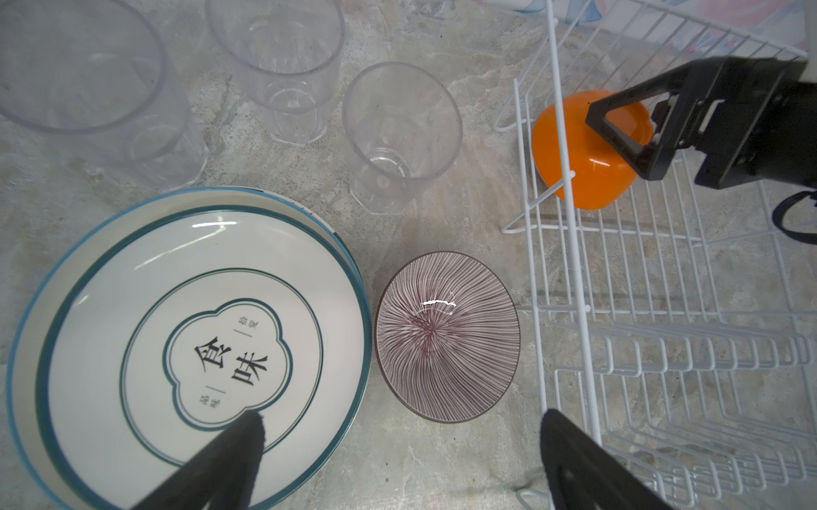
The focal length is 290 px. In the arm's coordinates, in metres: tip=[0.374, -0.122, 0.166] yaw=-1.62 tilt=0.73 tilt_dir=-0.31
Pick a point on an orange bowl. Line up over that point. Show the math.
Orange bowl: at (605, 176)
Where the gripper would land: (363, 379)
Offset right in the picture ≈ 0.218 m
Offset up in the picture ≈ 0.161 m
Picture right, in the arm's axes = (cos(yaw), sin(yaw)) = (cos(-1.62), sin(-1.62)) = (-0.049, -0.999)
Picture up, in the arm's axes = (-sin(yaw), cos(yaw)) = (0.999, -0.049)
Move = offset right × picture right + offset up × picture up = 0.218 × (-0.049, -0.999) + 0.161 × (0.999, -0.049) = (0.150, -0.226) m
Goal = tip + move = (0.374, -0.122) + (0.150, -0.226) = (0.524, -0.348) m
Length of the move = √(0.150² + (-0.226)²) = 0.271 m
Lined up before moving (within 0.02 m)? 0.271 ≥ 0.02, so no
